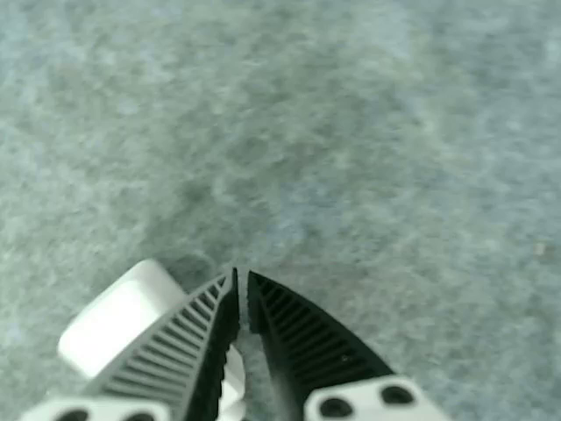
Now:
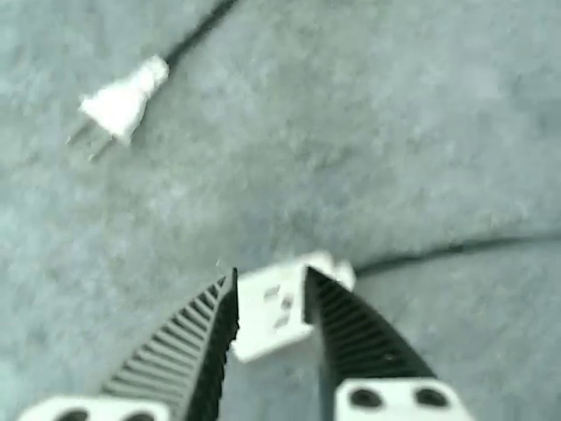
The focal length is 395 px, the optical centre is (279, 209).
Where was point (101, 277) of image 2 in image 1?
out of view
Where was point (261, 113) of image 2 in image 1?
[48, 174]
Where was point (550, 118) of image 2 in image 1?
[492, 78]
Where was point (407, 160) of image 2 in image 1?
[282, 194]
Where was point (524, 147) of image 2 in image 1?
[455, 134]
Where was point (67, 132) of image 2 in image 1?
out of view
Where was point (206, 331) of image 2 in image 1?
on the gripper
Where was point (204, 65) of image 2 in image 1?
out of view
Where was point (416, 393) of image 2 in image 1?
on the gripper
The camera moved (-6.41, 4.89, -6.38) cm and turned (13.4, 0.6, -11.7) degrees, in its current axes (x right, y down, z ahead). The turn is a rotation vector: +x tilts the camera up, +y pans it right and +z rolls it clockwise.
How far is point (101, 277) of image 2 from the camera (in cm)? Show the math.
Match in image 1: out of view, so can't triangulate
Depth ≈ 17.3 cm
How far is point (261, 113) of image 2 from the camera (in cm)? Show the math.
Match in image 1: (48, 174)
Lens distortion: small
Without the rotation = (48, 174) rotated by (-13.4, -0.6, 11.7) degrees = (47, 219)
Shift in x = 47 - 261 = -214 px
Pixels from centre = 47 - 279 = -232 px
Depth = (focal length × move right - pixels from centre × move ahead) / shift = (395 × (-6.41) - (-232) × (-6.38)) / (-214) = (-2531.95 - 1480.16) / (-214) = -4012.11 / (-214) = 18.7 cm
